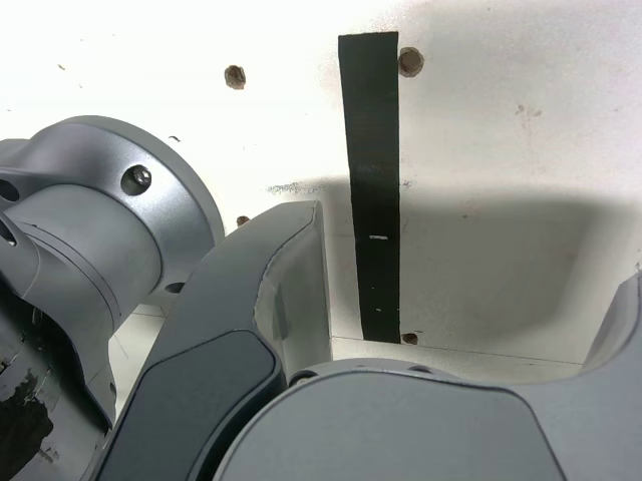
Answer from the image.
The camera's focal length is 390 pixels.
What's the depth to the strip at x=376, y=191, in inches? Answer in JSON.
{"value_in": 6.3}
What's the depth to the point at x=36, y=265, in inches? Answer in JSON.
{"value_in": 4.9}
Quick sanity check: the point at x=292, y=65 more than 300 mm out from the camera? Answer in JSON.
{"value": false}
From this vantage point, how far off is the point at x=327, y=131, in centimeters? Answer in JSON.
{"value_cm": 15.1}
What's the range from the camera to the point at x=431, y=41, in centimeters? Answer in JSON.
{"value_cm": 12.5}
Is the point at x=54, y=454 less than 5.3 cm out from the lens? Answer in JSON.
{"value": false}
